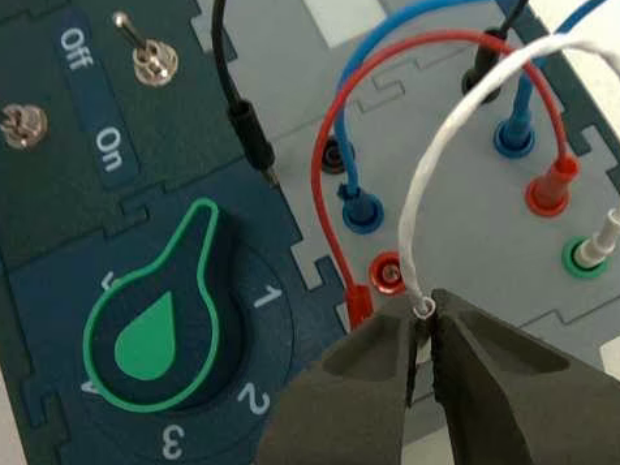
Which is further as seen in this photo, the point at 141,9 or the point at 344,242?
the point at 141,9

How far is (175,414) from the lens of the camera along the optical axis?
0.603 ft

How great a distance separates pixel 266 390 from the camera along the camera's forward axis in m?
0.18

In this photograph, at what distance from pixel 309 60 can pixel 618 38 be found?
0.576 feet

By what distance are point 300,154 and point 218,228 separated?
41 millimetres

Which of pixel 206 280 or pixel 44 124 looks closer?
pixel 206 280

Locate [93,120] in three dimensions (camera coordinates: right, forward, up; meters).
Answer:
(-0.079, 0.216, 0.042)

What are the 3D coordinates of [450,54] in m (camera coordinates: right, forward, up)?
(0.050, 0.191, 0.064)

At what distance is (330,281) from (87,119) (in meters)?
0.11

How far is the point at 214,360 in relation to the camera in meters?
0.16

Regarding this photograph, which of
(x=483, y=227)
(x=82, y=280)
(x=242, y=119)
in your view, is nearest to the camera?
(x=242, y=119)

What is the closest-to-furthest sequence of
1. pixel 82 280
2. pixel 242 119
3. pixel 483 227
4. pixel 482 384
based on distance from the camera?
pixel 482 384, pixel 242 119, pixel 483 227, pixel 82 280

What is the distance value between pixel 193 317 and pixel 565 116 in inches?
5.37

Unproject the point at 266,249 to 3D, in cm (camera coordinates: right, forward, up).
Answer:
(-1.4, 19.0, -0.6)

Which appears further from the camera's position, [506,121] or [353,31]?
[353,31]

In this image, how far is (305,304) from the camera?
0.18 m

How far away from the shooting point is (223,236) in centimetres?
18.0

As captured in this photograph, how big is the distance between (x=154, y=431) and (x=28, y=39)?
15.9 centimetres

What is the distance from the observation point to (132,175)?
20.7 cm

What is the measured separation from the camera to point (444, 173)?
0.597 ft

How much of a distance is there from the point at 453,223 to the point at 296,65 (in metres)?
0.08

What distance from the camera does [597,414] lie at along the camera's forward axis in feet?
0.24

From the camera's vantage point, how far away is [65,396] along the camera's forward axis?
0.19m
